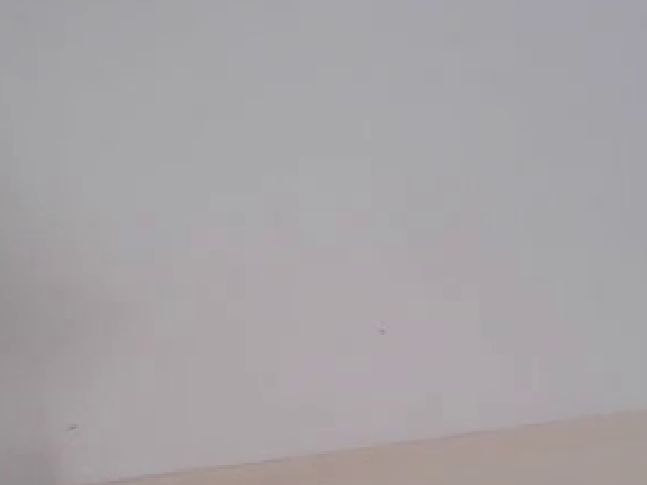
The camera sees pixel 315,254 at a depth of 68.1 centimeters.
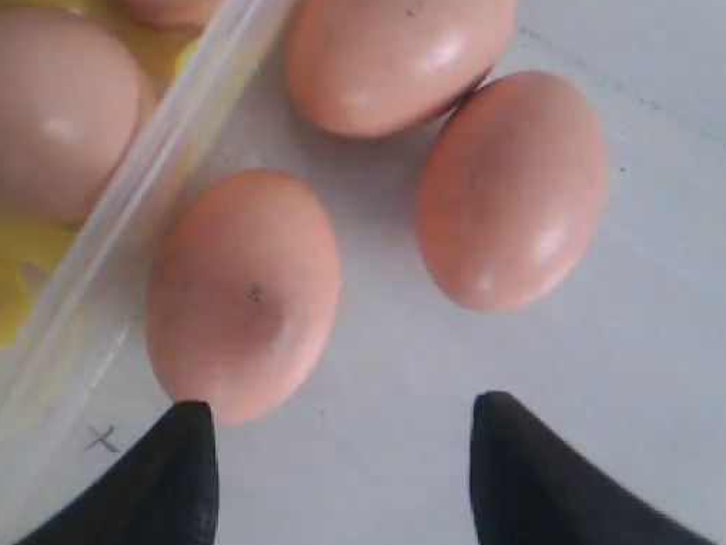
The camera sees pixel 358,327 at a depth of 19.0 centimeters.
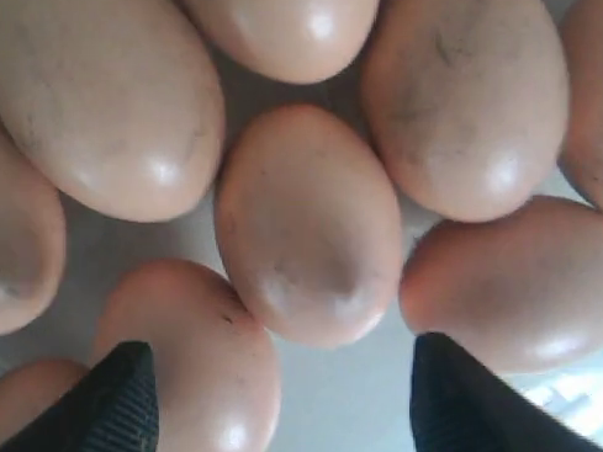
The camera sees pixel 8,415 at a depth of 13.7 centimeters.
